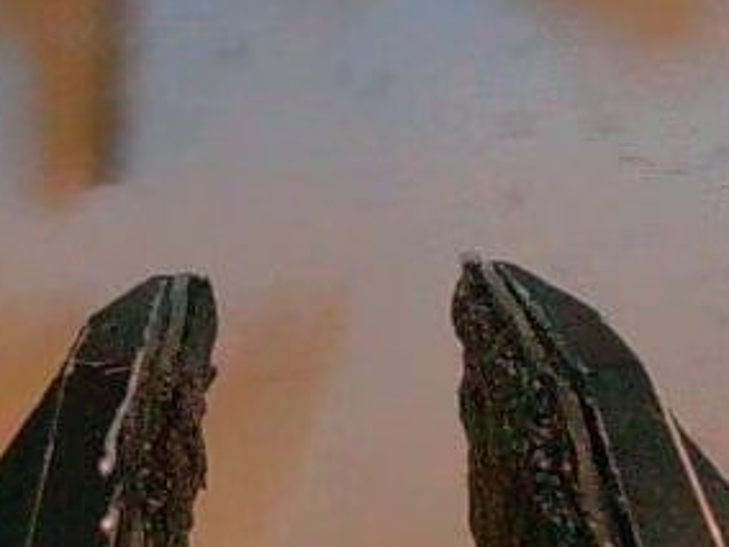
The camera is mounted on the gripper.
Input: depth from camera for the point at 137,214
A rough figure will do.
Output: 0.13 meters
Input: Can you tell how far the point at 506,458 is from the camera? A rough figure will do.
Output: 0.09 meters
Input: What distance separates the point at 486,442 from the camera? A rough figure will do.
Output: 0.10 meters
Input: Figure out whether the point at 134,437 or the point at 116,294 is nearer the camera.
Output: The point at 134,437
